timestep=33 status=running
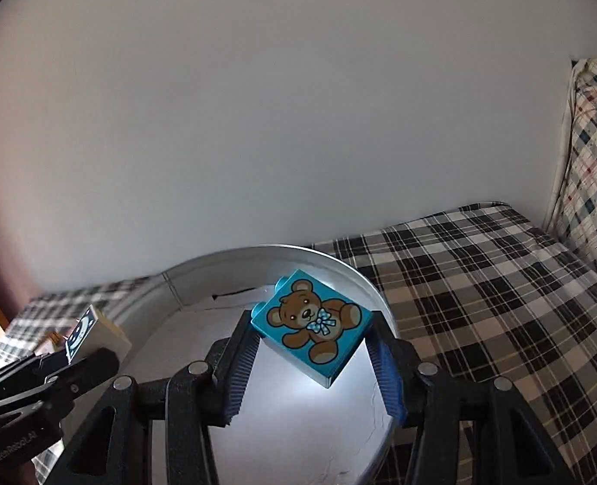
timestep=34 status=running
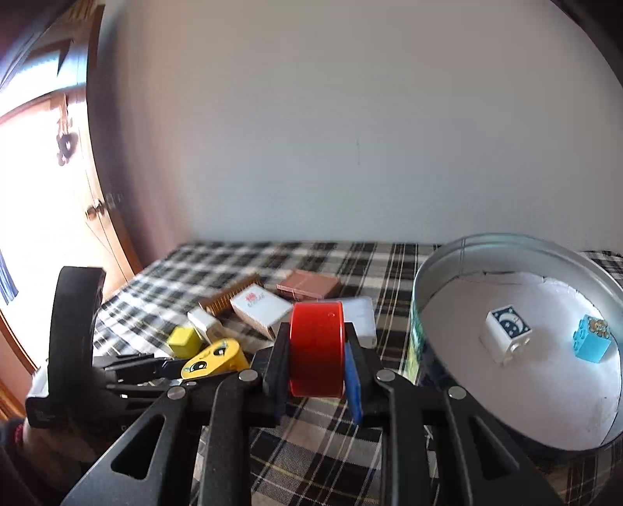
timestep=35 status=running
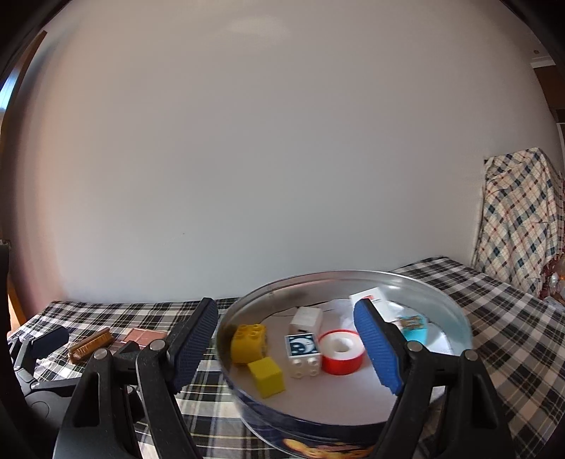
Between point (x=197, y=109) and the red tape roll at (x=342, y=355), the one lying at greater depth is point (x=197, y=109).
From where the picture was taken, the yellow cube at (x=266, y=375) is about 165 mm away.
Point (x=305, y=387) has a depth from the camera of 177 mm.
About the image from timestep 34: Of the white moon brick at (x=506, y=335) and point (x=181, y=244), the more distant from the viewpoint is point (x=181, y=244).
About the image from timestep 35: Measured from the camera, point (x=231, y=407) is 162 mm away.
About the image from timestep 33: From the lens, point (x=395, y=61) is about 261 mm away.
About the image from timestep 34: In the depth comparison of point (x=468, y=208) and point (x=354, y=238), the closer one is point (x=468, y=208).
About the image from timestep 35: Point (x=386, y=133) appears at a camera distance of 379 mm.
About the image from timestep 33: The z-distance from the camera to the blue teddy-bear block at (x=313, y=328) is 100 mm.
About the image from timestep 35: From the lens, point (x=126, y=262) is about 365 mm away.
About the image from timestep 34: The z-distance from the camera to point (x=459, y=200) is 312 mm.
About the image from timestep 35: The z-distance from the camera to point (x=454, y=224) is 467 mm.
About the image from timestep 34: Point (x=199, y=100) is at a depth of 370 mm.
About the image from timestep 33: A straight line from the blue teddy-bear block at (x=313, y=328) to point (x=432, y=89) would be 341 mm long.
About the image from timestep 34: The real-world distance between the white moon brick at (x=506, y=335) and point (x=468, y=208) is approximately 247 mm.
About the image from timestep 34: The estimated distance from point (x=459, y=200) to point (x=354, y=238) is 194 mm.
